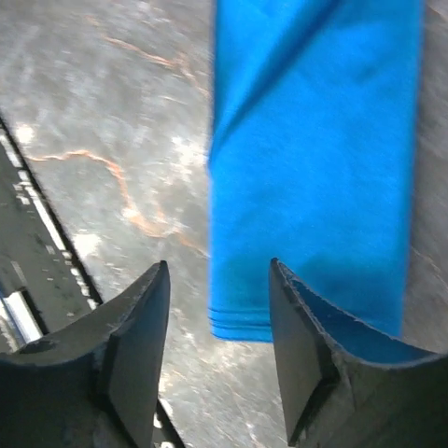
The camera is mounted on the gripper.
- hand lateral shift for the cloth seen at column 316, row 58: right by 4.1 cm
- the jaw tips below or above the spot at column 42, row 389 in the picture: above
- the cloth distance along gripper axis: 7.9 cm
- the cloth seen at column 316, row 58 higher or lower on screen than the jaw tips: higher
